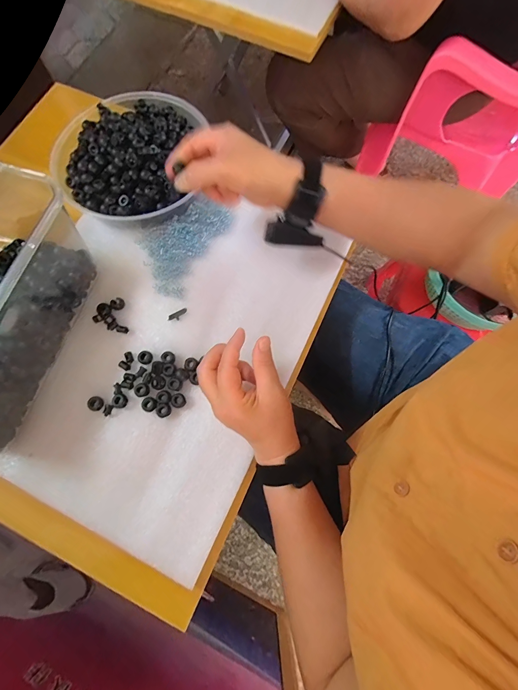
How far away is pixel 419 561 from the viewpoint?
0.211 metres

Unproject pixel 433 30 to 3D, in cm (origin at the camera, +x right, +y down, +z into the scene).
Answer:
(30.4, -54.9, 54.6)

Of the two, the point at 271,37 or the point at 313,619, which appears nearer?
the point at 313,619

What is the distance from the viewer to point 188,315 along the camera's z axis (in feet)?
1.374

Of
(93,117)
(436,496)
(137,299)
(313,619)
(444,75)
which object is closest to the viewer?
(436,496)

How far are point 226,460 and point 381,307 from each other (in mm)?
326

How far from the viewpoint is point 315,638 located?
0.293 meters

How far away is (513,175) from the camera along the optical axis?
77.2cm

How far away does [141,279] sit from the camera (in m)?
0.426

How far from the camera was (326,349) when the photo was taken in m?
0.492

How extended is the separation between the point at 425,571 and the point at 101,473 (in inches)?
12.96

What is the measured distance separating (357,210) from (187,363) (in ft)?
0.871

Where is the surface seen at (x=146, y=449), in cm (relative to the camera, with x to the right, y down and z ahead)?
(-13.3, 12.3, 37.0)

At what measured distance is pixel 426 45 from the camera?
570 mm

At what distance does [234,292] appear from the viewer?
42.2cm

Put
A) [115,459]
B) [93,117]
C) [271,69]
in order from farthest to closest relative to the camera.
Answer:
1. [271,69]
2. [93,117]
3. [115,459]

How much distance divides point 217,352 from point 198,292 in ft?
0.415

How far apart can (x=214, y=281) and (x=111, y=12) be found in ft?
4.614

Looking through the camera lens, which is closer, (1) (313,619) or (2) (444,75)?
(1) (313,619)

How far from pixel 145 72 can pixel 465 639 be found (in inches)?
68.95

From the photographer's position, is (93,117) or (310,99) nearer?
(93,117)

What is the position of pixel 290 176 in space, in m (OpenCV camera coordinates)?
(0.034, -0.179, 0.333)

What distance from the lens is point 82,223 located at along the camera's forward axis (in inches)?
16.54
